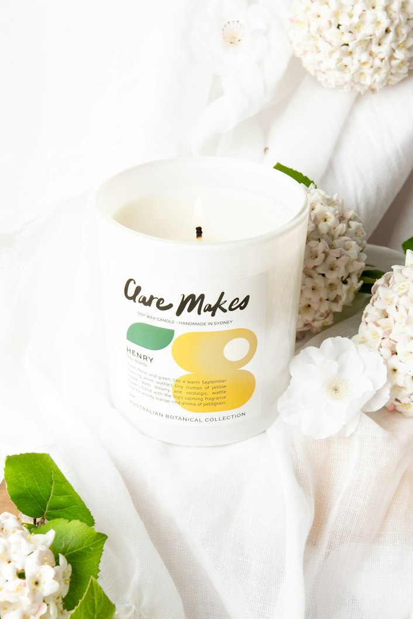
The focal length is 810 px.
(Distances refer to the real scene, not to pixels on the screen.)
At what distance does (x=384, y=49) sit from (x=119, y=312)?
288 millimetres

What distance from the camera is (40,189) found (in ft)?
2.55

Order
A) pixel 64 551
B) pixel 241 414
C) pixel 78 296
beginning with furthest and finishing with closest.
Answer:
pixel 78 296 → pixel 241 414 → pixel 64 551

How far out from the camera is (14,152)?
80cm

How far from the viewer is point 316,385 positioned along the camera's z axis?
53 cm

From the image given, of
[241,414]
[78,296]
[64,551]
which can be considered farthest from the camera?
[78,296]

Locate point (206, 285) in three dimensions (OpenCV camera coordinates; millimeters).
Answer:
(0, -14, 474)

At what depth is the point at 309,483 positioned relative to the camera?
1.75 feet

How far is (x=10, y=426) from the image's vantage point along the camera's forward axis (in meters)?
0.59

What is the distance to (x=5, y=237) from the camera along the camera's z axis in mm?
793

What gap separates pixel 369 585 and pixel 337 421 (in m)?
0.12

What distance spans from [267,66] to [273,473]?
0.32 metres

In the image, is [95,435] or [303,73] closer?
[95,435]

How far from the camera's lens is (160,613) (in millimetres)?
511

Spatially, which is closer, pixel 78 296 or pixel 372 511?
pixel 372 511

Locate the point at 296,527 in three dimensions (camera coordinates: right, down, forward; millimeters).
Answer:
(57, 137, 504)

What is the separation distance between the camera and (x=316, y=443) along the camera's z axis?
0.53 metres

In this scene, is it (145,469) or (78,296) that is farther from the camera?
(78,296)

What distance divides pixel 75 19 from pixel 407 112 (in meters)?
0.30

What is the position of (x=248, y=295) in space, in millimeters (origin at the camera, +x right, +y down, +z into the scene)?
(25, -8, 485)

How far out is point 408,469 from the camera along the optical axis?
55 cm

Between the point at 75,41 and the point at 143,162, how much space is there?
0.22m

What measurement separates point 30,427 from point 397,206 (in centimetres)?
44
